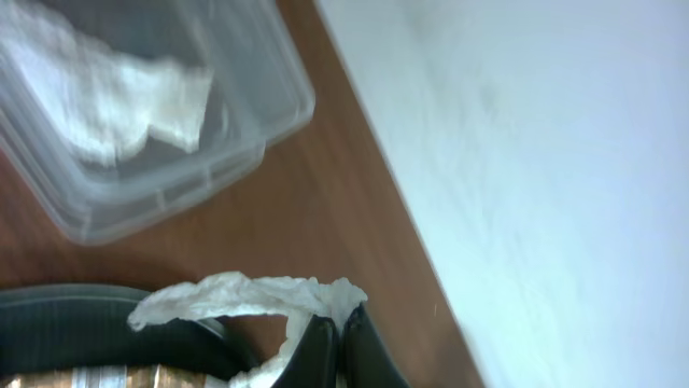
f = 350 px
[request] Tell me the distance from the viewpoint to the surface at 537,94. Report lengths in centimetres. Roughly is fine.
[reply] 40cm
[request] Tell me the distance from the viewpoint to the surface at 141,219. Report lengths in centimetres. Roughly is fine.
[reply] 28cm
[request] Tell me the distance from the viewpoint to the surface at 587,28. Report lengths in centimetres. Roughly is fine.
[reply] 35cm
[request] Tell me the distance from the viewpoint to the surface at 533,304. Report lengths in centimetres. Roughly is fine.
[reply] 51cm
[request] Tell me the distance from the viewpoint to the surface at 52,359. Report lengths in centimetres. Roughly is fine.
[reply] 23cm
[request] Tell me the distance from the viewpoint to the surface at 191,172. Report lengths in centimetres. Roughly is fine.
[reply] 31cm
